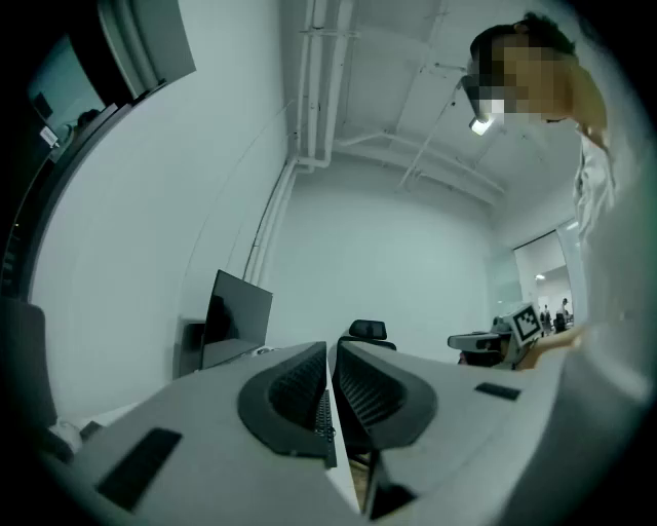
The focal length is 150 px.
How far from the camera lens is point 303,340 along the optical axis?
1.369 metres

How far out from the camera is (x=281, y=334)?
4.469 feet

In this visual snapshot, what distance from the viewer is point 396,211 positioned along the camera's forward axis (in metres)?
2.011

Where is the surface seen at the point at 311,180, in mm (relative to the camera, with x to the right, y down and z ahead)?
(-280, -1205, 2054)

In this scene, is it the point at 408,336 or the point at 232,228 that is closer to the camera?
the point at 232,228

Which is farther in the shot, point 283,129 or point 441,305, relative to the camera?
point 441,305

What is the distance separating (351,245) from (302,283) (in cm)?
69.5

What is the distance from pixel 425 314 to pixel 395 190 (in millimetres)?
1838

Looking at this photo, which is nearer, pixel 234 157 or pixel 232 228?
pixel 234 157

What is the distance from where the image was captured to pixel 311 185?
6.617 feet

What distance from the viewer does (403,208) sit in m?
2.056

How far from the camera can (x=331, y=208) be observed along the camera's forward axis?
6.220 feet

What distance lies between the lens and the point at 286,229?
67.21 inches

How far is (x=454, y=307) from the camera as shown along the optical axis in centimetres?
160.5

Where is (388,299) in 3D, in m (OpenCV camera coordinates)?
(0.617, 0.385, 1.574)

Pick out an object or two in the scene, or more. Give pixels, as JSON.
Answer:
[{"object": "keyboard", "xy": [325, 415]}]

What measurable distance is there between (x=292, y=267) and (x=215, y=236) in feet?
2.981

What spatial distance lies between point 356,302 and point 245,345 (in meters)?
1.101
